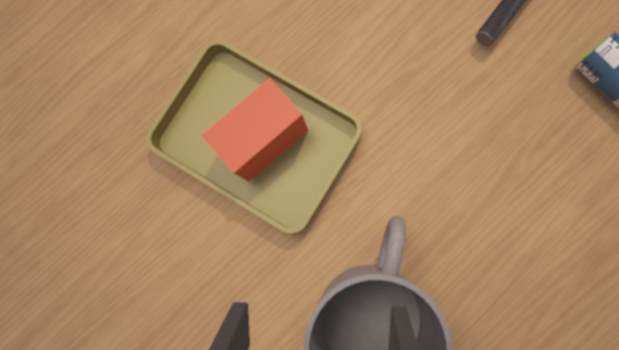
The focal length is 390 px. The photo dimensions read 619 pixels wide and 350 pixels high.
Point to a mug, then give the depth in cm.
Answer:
[362, 337], 28.4 cm

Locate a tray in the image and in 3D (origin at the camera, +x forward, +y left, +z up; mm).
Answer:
[284, 177], at (313, 19, -3)

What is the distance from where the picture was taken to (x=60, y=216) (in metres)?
0.331

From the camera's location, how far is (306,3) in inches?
13.36

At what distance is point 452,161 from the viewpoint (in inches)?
11.92

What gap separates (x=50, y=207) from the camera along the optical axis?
13.14 inches

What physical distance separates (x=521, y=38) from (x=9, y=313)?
470mm

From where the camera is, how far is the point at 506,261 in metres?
0.285

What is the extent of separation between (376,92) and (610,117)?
0.613ft

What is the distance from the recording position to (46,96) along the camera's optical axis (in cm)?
35.1

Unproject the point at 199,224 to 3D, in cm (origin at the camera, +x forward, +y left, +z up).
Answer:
(31.7, 8.7, -4.0)

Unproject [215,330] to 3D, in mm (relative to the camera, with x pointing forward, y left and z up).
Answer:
(302, 71, -122)

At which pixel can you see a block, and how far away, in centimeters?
[256,130], 27.9 centimeters

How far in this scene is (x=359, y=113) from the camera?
1.043ft

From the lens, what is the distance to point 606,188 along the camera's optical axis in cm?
28.6
